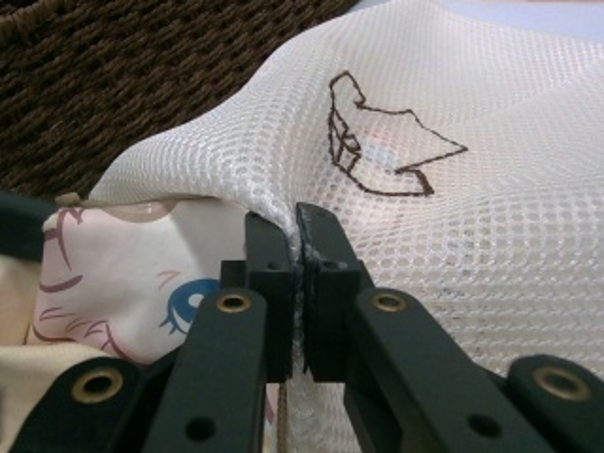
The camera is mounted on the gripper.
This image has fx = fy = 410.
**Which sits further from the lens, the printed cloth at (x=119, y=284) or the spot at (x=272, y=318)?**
the printed cloth at (x=119, y=284)

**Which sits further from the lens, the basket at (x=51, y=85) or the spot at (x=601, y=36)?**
the spot at (x=601, y=36)

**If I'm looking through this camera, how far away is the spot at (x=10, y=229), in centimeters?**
roughly 13.0 cm

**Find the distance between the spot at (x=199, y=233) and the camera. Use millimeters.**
roughly 115 mm

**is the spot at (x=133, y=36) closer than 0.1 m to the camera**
no

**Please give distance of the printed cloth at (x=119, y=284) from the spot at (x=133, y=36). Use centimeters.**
roughly 18.5 cm

